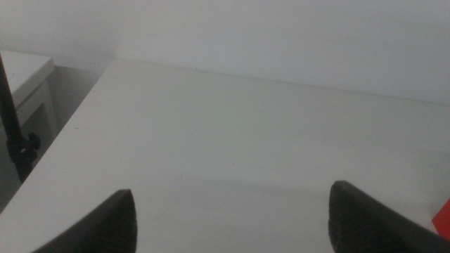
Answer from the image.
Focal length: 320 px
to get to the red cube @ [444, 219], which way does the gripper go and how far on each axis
25 cm right, 16 cm down and 21 cm forward in the hand's frame.
